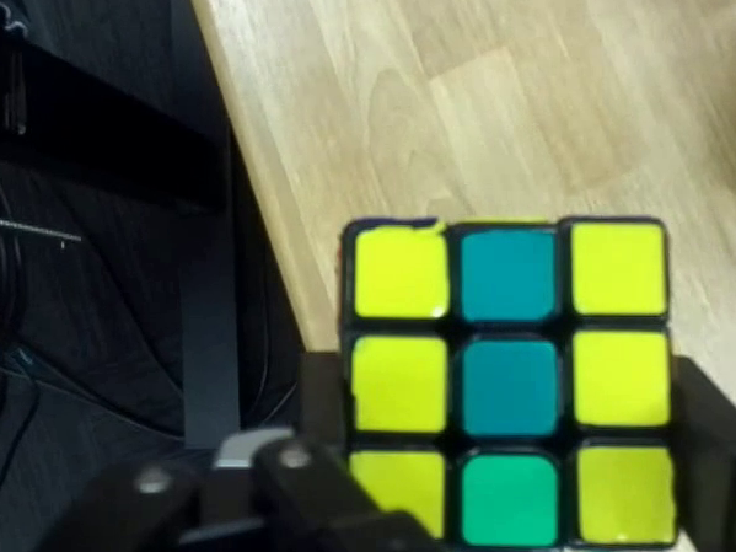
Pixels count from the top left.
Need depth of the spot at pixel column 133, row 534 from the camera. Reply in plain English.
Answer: Somewhere near 10.3cm.
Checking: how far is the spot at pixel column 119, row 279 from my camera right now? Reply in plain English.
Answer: About 107.3cm from the camera.
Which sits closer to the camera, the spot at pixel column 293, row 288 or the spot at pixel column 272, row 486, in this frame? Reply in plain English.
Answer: The spot at pixel column 272, row 486, it seems.
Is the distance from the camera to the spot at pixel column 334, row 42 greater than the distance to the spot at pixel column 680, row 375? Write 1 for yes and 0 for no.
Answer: 1
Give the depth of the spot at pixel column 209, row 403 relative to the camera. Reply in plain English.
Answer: That's 99.1cm.
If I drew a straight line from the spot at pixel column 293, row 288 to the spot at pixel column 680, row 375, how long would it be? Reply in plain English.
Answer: It's about 15.7cm.
